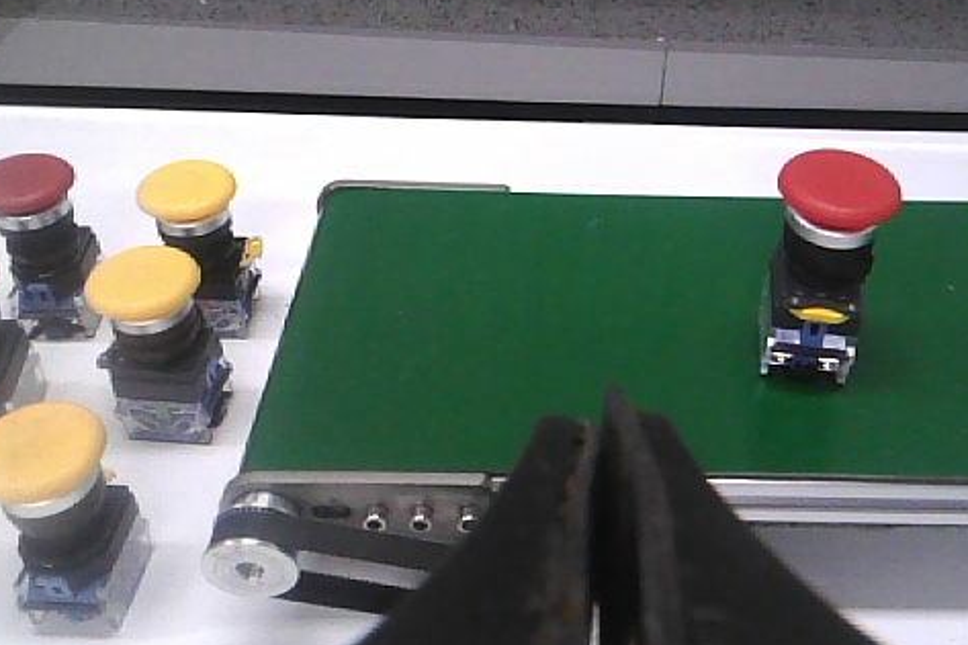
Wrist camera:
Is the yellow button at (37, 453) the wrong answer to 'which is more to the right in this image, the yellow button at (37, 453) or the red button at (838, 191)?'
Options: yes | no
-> yes
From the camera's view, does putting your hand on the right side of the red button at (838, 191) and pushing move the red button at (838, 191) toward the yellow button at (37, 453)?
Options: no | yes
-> yes
